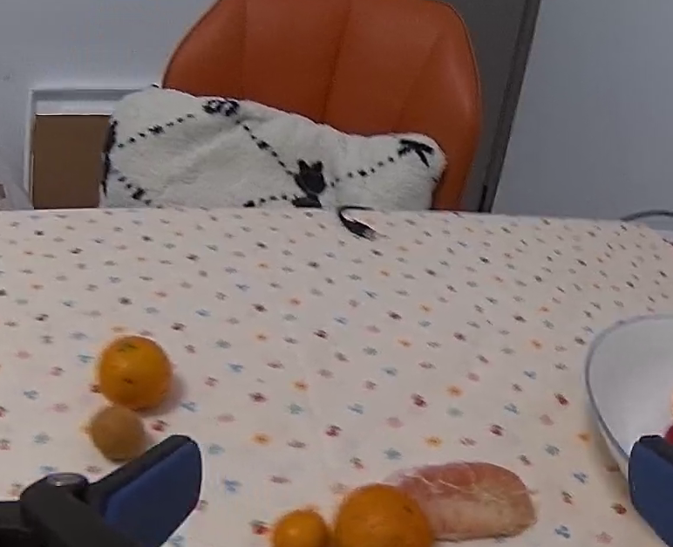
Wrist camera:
* **Euclidean distance the surface at (x=58, y=133) to the tabletop at (x=337, y=315):** 50.9 inches.
* **depth reading for the tabletop at (x=337, y=315):** 15.7 inches.
* **the surface at (x=261, y=68) camera range:** 35.5 inches.
* **lens-to-surface at (x=356, y=196) distance:** 32.1 inches.
